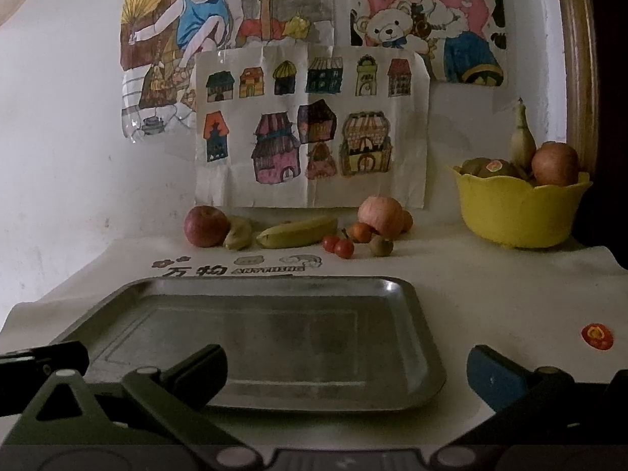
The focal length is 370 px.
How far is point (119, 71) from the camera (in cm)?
50.8
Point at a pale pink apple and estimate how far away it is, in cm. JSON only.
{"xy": [380, 216], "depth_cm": 51.4}
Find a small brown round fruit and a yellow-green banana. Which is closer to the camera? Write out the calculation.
Small brown round fruit: at (380, 246), depth ≈ 46.8 cm
Yellow-green banana: at (297, 232), depth ≈ 51.6 cm
Comparison: 46.8 < 51.6
Answer: small brown round fruit
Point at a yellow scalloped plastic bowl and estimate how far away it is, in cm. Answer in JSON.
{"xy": [521, 216], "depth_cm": 42.4}
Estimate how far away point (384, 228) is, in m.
0.518
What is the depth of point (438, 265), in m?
0.438
